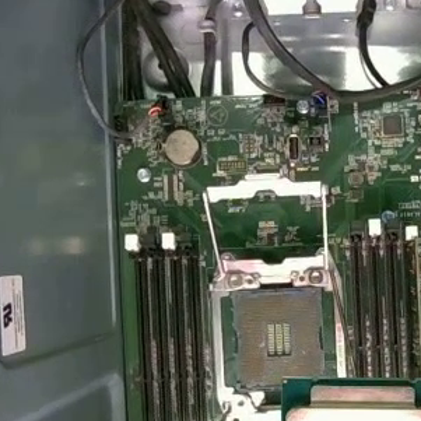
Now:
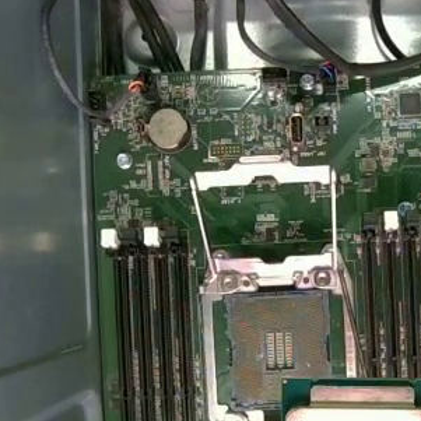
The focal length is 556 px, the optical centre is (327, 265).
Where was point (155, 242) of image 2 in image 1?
[172, 246]
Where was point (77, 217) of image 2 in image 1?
[104, 224]
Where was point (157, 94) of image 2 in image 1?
[172, 117]
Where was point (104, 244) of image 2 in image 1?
[127, 247]
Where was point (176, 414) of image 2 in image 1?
[189, 395]
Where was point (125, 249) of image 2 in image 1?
[145, 252]
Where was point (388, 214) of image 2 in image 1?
[372, 221]
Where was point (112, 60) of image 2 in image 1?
[132, 86]
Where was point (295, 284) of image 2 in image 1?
[293, 282]
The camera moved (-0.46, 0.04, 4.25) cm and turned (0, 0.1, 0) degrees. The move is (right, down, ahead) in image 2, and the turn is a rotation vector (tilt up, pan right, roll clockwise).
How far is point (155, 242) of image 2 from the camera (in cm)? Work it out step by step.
Same point in image 1: (172, 246)
Lens distortion: small
With the camera's turn undone = (172, 246) rotated by (0, -0.1, 0) degrees = (171, 246)
Disparity in x = 171 - 155 = 16 px
Pixels from centre = 171 - 327 = -156 px
Depth = (focal length × move right - pixels from centre × move ahead) / disparity = (556 × (-0.46) - (-156) × 4.25) / 16 = (-255.76 - (-663)) / 16 = 407.24 / 16 = 25.5 cm
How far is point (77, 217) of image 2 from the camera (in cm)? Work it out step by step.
Same point in image 1: (104, 224)
Lens distortion: small
With the camera's turn undone = (104, 224) rotated by (0, -0.1, 0) degrees = (103, 224)
Disparity in x = 103 - 77 = 26 px
Pixels from centre = 103 - 327 = -224 px
Depth = (focal length × move right - pixels from centre × move ahead) / disparity = (556 × (-0.46) - (-224) × 4.25) / 26 = (-255.76 - (-952)) / 26 = 696.24 / 26 = 26.8 cm
